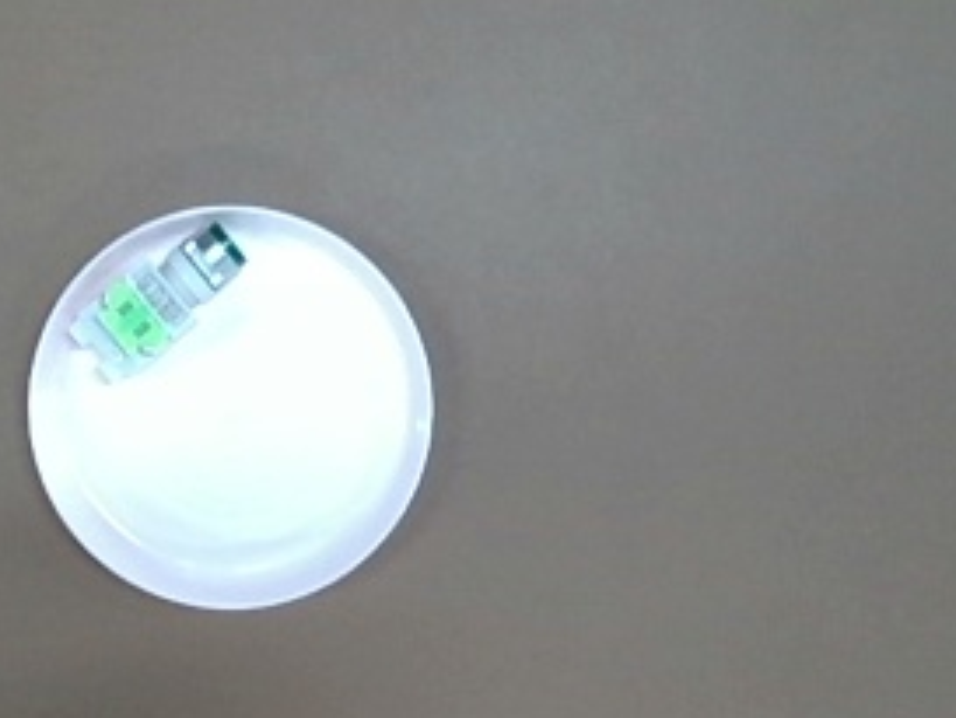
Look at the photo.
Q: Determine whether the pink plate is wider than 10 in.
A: No
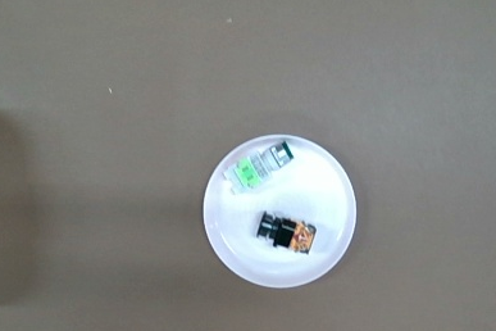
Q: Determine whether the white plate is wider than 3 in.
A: Yes
